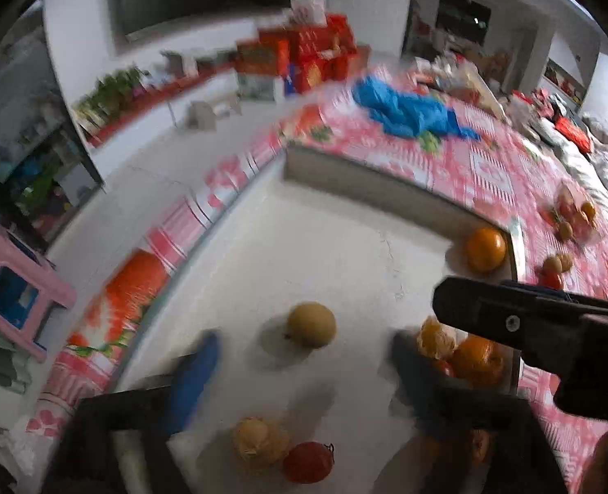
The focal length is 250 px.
closest between the surface at (207, 126) and the surface at (403, 180):
the surface at (403, 180)
straight-line distance the brown fruit located at (311, 324) to the surface at (251, 421):
5.8 centimeters
measured depth of the brown fruit located at (311, 324):
12.1 centimeters
